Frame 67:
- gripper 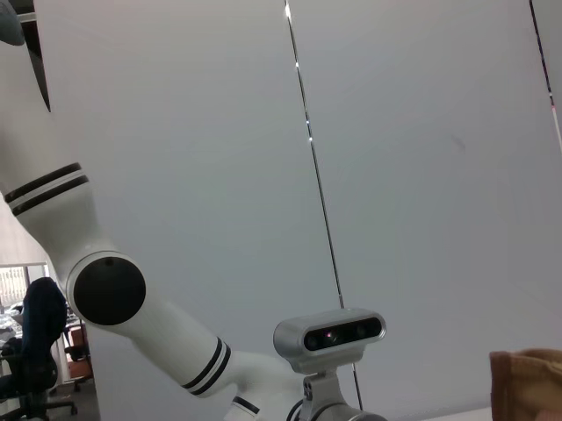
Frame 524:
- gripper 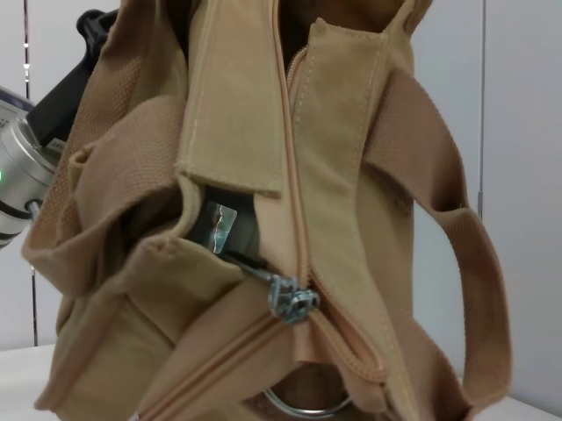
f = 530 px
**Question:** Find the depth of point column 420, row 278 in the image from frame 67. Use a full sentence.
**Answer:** From where the picture was taken, point column 420, row 278 in the image from frame 67 is about 0.864 m away.

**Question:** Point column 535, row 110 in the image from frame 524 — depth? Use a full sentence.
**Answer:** Point column 535, row 110 in the image from frame 524 has a depth from the camera of 0.579 m.

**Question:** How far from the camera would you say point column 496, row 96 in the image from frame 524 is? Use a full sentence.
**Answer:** The z-distance from the camera to point column 496, row 96 in the image from frame 524 is 0.606 m.

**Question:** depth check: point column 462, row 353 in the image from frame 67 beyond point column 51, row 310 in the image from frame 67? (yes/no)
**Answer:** no

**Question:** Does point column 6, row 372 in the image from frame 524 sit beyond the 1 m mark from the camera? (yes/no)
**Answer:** no

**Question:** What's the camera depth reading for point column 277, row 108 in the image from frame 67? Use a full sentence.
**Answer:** By my estimate, point column 277, row 108 in the image from frame 67 is 0.858 m from the camera.

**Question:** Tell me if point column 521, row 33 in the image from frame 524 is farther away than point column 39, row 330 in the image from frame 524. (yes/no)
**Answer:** no

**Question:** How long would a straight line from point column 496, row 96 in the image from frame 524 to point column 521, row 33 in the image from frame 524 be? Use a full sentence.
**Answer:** The 3D distance between point column 496, row 96 in the image from frame 524 and point column 521, row 33 in the image from frame 524 comes to 0.070 m.

